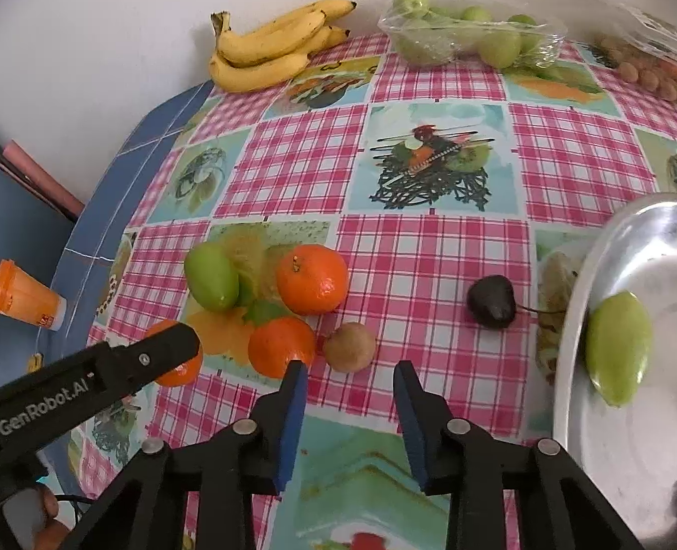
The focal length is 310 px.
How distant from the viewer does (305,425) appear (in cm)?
15.5

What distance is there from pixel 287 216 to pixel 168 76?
1.720 ft

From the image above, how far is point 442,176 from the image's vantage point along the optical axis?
7.62 inches

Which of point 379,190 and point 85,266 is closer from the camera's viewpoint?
point 379,190

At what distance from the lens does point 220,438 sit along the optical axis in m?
0.069

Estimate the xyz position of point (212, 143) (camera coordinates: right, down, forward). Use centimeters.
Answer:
(-14.7, -15.5, 31.7)

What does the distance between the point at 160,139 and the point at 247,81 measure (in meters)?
0.195

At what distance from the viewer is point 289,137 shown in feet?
0.873

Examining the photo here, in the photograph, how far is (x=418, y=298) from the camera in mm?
165

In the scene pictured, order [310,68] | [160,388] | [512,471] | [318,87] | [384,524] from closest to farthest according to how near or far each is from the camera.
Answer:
1. [512,471]
2. [384,524]
3. [160,388]
4. [318,87]
5. [310,68]

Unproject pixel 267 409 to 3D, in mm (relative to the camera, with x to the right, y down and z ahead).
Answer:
(-22, 41, 85)

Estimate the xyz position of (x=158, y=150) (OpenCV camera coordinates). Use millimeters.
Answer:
(-280, -196, 390)

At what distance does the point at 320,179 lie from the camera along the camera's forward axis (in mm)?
228

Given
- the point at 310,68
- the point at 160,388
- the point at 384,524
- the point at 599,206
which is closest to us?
the point at 384,524

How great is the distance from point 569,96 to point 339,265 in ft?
0.853

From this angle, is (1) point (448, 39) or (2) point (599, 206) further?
(1) point (448, 39)

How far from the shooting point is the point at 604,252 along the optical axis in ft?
0.349

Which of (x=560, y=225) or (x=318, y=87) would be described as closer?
(x=560, y=225)

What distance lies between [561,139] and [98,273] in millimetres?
510

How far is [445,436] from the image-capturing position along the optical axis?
70 mm

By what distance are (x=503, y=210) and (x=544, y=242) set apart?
0.033 m

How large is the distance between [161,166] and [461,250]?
0.390 metres

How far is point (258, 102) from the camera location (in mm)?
327
